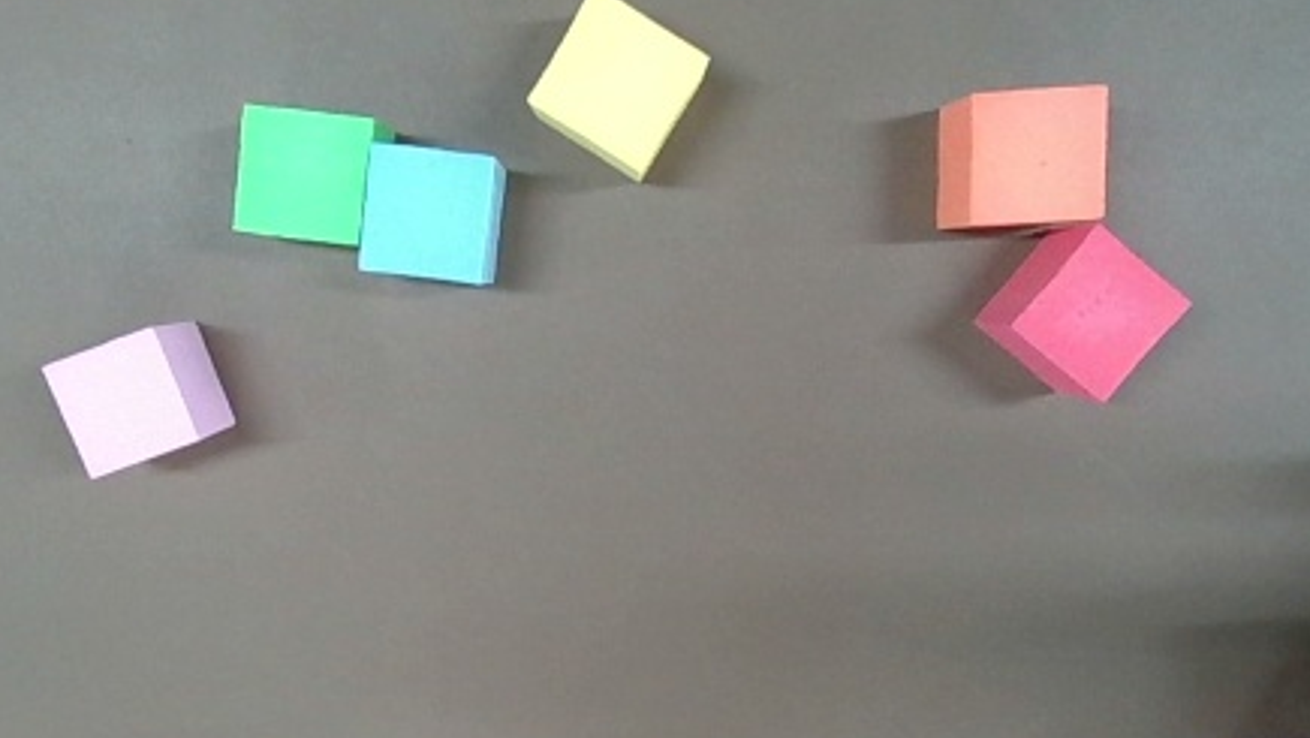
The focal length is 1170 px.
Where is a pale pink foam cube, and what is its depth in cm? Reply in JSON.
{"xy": [140, 393], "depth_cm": 56.9}
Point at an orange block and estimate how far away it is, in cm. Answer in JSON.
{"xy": [1025, 152], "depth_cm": 53.3}
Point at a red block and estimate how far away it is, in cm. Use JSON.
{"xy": [1085, 308], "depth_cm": 54.6}
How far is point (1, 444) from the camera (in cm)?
63.9
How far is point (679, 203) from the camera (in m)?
0.60
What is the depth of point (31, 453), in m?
0.64
